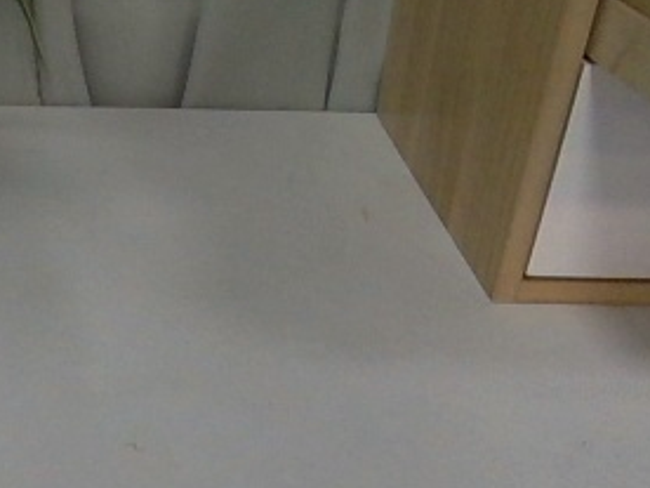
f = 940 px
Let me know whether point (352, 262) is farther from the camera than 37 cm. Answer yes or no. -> yes
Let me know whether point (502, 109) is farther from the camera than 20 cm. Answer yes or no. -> yes
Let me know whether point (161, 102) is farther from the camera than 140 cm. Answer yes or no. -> no
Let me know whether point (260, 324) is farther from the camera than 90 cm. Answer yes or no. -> no
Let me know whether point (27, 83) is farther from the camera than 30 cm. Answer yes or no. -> yes
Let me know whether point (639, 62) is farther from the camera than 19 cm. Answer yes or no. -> yes
